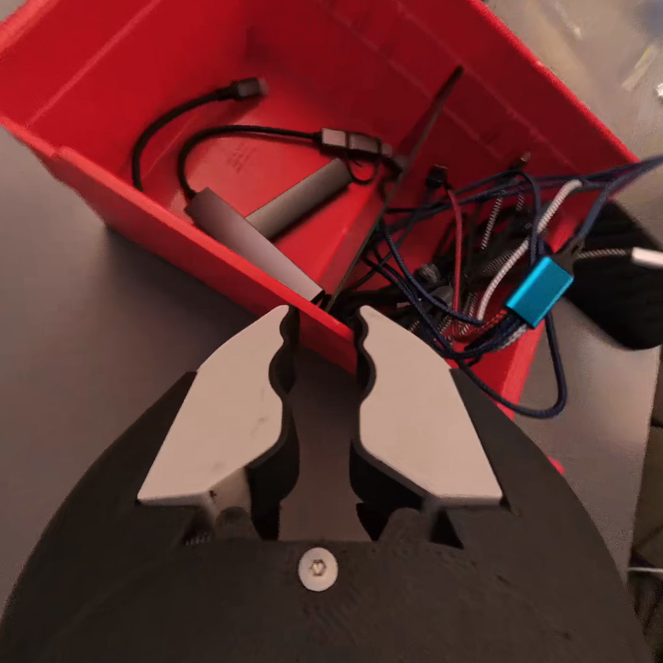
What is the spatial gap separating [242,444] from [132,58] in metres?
0.192

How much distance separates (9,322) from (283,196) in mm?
173

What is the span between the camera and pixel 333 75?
0.249 metres

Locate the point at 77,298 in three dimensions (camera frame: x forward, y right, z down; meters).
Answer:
(0.193, -0.146, -0.019)

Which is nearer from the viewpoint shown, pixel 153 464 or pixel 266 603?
pixel 266 603

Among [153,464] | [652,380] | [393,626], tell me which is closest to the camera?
[393,626]

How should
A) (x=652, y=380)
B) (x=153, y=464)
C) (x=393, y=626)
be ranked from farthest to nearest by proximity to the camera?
(x=652, y=380), (x=153, y=464), (x=393, y=626)

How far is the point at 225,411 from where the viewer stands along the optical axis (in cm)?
8.1

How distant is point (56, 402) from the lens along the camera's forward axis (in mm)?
181

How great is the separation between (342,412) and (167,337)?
12.4 cm

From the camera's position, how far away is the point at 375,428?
0.251 ft

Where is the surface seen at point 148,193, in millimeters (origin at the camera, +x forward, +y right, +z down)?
(211, -115, -86)

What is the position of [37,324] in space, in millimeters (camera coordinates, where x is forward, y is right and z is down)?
(184, -162, -4)

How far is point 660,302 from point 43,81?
50.4 centimetres

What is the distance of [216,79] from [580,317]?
14.74 inches

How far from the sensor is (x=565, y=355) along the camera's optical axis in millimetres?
320

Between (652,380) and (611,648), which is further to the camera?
(652,380)

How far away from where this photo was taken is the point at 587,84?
1.296 ft

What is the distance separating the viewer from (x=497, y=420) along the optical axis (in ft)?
0.259

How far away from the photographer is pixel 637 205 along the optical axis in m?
0.400

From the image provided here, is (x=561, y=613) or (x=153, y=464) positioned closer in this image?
(x=561, y=613)

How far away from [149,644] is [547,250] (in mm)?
223

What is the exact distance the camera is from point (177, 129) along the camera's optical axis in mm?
221
